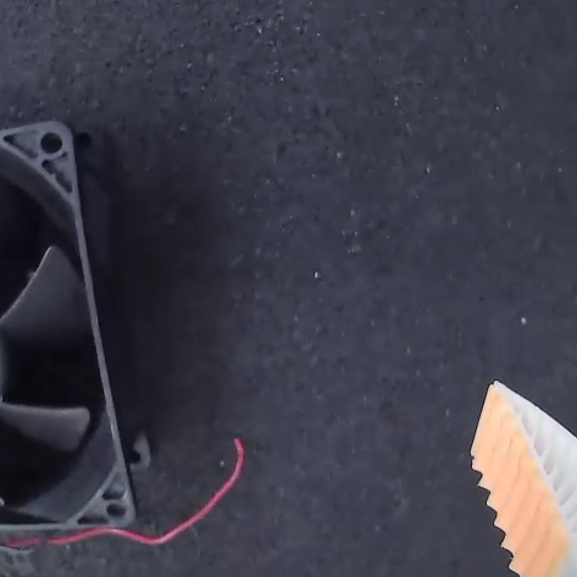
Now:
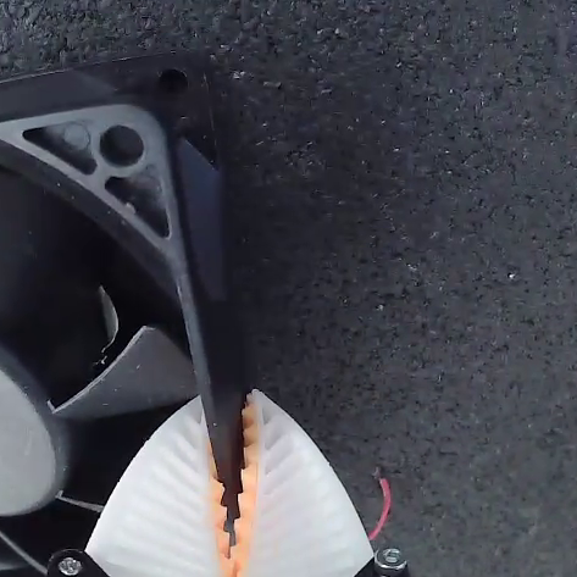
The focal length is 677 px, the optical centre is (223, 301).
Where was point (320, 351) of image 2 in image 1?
[192, 348]
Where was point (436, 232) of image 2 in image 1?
[258, 249]
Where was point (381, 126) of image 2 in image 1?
[211, 184]
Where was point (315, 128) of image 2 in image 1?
[170, 191]
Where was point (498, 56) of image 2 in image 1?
[278, 129]
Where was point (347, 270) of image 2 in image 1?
[201, 284]
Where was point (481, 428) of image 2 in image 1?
[326, 403]
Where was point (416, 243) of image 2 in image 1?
[245, 259]
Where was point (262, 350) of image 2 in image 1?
[152, 350]
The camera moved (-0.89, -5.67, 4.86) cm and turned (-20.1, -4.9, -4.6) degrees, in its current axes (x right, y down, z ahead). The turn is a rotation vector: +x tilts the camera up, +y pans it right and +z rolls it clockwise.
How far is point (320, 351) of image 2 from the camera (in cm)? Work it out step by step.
In image 1: (192, 348)
Lens distortion: small
Corrected for the turn = (192, 348) rotated by (20.1, 4.9, 4.6) degrees = (256, 105)
Disparity in y = 105 − 351 = -246 px
Pixels from centre = 105 − 301 = -196 px
Depth = (focal length × move down − pixels from centre × move ahead) ÷ disparity = (677 × (-5.67) − (-196) × 4.86) ÷ (-246) = (-3838.59 − (-952.56)) ÷ (-246) = -2886.03 ÷ (-246) = 11.7 cm
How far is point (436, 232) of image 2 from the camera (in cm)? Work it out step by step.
In image 1: (258, 249)
Lens distortion: too large to triangulate
Depth by eye ≈ 10.3 cm
